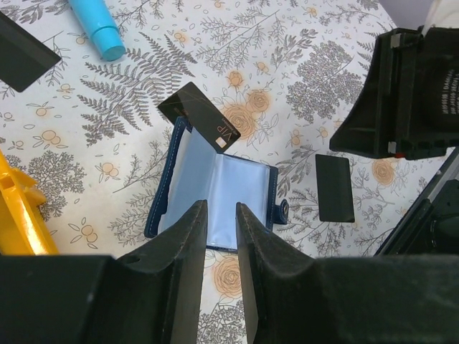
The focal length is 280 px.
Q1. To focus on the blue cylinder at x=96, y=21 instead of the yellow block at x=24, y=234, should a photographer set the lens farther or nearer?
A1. Farther.

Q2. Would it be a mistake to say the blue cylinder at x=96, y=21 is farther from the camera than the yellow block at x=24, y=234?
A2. No.

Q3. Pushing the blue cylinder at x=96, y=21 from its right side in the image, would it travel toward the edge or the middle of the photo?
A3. The edge.

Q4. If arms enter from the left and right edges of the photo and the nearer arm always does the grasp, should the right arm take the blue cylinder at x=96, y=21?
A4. No.

